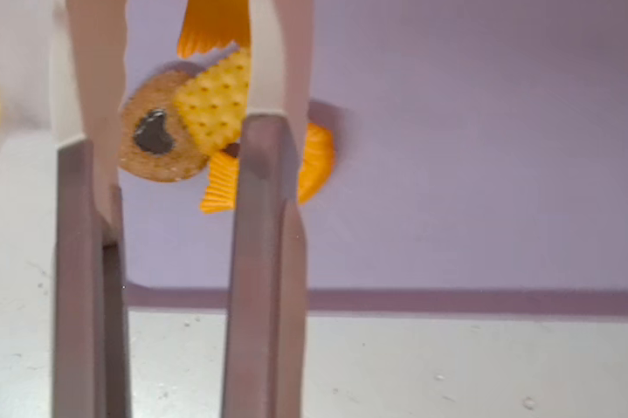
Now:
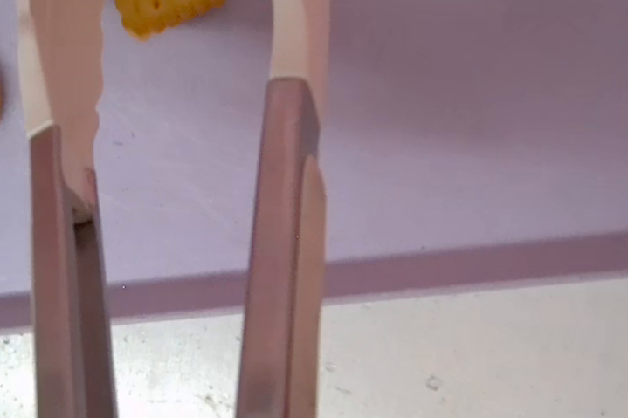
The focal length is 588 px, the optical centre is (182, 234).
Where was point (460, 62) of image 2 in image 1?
[557, 144]
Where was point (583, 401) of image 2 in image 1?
out of view
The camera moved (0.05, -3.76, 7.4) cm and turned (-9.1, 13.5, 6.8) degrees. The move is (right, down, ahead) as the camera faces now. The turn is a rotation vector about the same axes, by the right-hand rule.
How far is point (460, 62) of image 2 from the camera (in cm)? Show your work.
Match in image 1: (557, 144)
Lens distortion: small, but non-square pixels can throw off triangulation
Depth ≈ 17.8 cm
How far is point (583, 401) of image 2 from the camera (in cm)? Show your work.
Match in image 1: out of view, so can't triangulate
Depth ≈ 19.5 cm
